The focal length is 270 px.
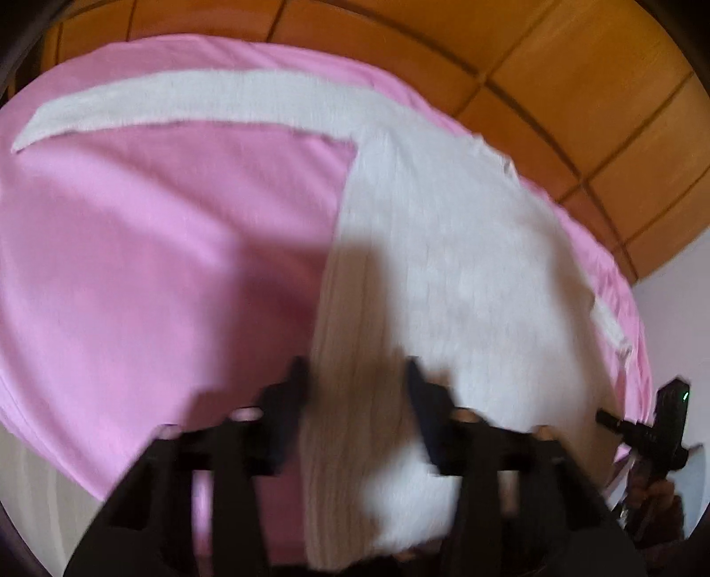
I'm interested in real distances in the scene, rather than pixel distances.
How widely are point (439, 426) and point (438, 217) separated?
0.646ft

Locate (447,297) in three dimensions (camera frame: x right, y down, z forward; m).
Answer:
(0.069, -0.001, 0.192)

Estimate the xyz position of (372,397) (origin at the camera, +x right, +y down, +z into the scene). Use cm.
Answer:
(1.0, 5.2, 13.9)

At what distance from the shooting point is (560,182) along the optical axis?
1.701 ft

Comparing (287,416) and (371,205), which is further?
(371,205)

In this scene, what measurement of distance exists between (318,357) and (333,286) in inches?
1.65

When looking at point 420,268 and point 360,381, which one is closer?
point 360,381

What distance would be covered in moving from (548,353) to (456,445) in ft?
0.753

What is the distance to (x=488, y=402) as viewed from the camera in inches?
6.60

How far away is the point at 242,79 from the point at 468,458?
354 mm

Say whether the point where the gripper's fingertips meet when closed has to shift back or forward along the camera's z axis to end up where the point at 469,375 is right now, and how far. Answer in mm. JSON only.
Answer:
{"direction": "forward", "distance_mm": 40}

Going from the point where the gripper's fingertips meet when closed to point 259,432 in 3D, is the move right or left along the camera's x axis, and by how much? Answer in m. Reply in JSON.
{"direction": "left", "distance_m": 0.028}

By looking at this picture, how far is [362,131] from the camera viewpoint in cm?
24.5

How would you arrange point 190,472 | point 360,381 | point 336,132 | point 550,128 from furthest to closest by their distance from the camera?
point 550,128 → point 336,132 → point 360,381 → point 190,472

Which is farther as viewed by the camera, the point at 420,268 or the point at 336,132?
the point at 336,132

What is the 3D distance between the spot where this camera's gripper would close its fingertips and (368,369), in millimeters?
16

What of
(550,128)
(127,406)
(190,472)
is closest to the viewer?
(190,472)

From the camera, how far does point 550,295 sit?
0.276 m

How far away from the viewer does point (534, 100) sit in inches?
14.47

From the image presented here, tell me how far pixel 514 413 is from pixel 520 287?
0.441 feet

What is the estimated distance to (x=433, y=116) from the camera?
15.97 inches

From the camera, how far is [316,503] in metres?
0.105

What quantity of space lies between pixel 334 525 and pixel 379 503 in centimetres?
2.8

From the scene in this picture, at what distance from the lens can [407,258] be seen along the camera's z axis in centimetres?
19.0

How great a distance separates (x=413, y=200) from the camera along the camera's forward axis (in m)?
0.224

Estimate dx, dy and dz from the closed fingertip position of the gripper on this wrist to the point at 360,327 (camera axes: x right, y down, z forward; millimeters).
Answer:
(5, -19, 21)

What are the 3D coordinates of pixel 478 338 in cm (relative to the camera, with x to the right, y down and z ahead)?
(9.3, 3.0, 18.8)
